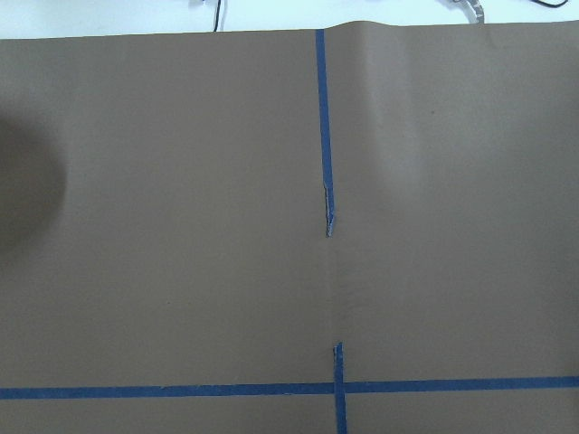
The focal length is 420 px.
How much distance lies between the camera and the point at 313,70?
483 millimetres

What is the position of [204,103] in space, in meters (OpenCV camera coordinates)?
(-0.096, -0.131, 0.475)

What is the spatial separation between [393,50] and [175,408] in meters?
0.446

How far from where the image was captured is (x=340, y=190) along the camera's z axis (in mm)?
444

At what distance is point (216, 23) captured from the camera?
23.28 inches

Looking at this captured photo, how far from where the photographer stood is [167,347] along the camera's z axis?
0.407 meters

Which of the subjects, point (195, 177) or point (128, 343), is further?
point (195, 177)

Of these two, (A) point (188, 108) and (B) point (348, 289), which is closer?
(B) point (348, 289)

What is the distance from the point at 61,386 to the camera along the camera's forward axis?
0.400m

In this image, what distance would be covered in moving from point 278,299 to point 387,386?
13.0cm

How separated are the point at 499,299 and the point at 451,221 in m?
0.088

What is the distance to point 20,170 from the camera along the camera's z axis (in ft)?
1.509

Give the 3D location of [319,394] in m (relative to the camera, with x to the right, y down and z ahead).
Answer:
(0.028, 0.163, 0.392)

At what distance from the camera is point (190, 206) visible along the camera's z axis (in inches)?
17.48

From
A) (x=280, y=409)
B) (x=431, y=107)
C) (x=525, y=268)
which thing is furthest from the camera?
(x=431, y=107)

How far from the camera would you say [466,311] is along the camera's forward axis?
40.9 centimetres

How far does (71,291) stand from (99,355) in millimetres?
71

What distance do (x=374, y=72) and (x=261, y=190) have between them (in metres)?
0.189

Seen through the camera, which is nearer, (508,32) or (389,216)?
(389,216)

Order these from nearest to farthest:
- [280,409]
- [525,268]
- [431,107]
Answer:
[280,409] → [525,268] → [431,107]

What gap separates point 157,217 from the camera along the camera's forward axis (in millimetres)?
442

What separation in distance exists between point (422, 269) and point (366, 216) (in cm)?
7.7

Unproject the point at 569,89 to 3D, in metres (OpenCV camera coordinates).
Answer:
(0.312, -0.146, 0.468)
